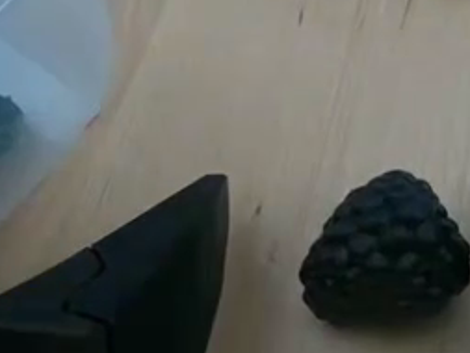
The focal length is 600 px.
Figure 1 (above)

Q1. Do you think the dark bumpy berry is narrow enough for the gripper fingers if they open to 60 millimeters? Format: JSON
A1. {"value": true}

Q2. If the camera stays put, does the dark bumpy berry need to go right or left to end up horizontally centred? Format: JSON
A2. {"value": "left"}

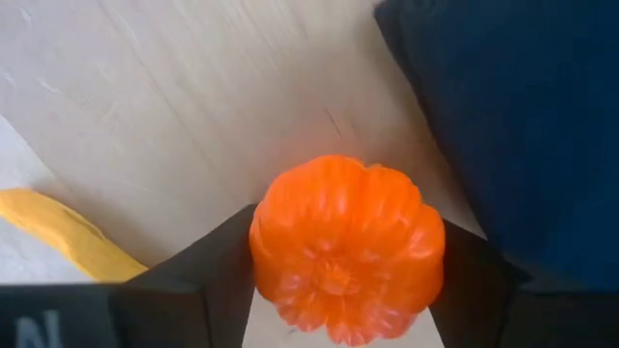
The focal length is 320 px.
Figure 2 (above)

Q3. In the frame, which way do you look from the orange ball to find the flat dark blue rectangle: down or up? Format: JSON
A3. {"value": "up"}

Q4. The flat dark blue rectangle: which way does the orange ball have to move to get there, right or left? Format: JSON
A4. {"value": "right"}

